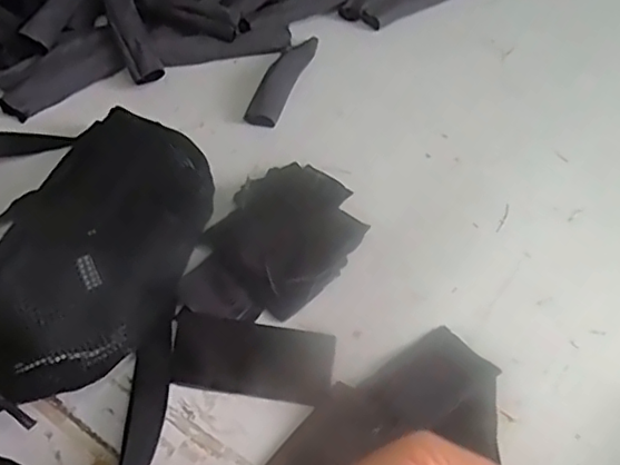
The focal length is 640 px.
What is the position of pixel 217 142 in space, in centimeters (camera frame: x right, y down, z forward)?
(-8.9, -8.7, 61.4)

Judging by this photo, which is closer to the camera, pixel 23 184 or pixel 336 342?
pixel 336 342

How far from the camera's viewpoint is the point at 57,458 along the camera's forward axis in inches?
16.69

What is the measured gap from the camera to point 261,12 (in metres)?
0.709

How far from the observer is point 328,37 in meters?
0.714

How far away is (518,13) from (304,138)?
31.4cm

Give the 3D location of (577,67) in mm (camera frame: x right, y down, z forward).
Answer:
(281, -174, 676)

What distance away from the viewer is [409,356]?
46.1 cm

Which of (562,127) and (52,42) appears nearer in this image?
(562,127)

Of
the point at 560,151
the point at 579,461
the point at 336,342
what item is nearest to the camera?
the point at 579,461

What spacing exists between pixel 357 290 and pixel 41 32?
1.458 ft

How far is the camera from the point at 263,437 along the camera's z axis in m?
0.428

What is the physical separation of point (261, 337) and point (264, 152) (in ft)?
0.657

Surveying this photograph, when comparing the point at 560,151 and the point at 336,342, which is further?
the point at 560,151

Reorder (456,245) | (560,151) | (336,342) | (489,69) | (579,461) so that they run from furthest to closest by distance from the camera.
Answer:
(489,69) > (560,151) > (456,245) > (336,342) > (579,461)

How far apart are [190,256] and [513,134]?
0.326 meters

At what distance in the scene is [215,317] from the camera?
1.574ft

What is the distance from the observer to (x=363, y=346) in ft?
1.537

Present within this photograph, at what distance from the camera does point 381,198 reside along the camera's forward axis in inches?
21.95

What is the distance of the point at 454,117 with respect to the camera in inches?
24.55

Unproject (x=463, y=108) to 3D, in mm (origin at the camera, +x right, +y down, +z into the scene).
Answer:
(151, -122, 630)

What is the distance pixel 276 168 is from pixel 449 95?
19.9 centimetres

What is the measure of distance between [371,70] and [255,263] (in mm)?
278
